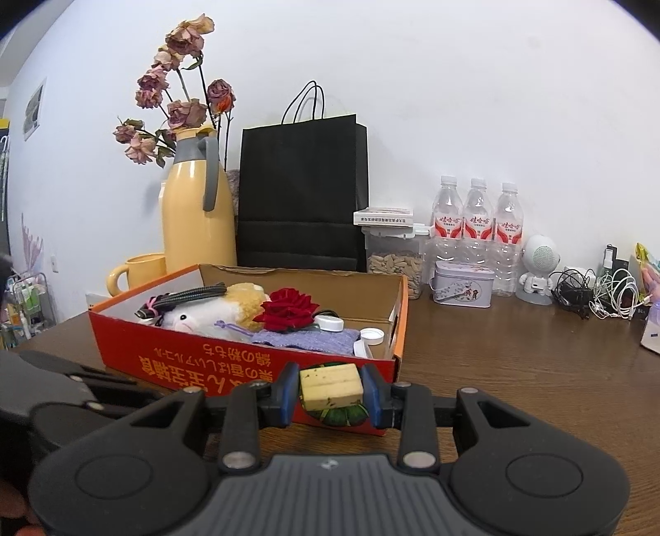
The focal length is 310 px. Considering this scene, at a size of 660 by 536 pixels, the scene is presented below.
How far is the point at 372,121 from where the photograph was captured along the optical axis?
57.2cm

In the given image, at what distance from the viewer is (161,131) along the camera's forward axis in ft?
1.840

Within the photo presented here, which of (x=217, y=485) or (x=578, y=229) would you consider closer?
(x=217, y=485)

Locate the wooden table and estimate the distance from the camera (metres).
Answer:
(516, 371), 0.293 metres

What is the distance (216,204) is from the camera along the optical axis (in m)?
0.481

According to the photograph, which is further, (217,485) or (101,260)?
(101,260)

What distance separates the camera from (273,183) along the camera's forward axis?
0.567 meters

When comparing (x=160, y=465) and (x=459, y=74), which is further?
(x=459, y=74)

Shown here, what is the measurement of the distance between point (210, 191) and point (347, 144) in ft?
0.809

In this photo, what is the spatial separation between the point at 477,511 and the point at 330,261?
0.539 metres

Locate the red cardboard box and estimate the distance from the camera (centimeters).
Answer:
(165, 351), 24.0 centimeters

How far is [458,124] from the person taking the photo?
0.521m

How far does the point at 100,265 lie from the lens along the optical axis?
0.973 m

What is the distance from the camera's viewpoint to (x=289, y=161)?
21.48 inches

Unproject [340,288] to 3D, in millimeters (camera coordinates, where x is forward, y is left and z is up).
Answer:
(425, -13, 12)

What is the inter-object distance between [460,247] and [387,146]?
0.258 metres

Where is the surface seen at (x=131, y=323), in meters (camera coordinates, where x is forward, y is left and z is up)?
(0.242, 0.185, -0.024)

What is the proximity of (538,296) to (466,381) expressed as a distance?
37.1cm

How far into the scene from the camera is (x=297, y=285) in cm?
43.9
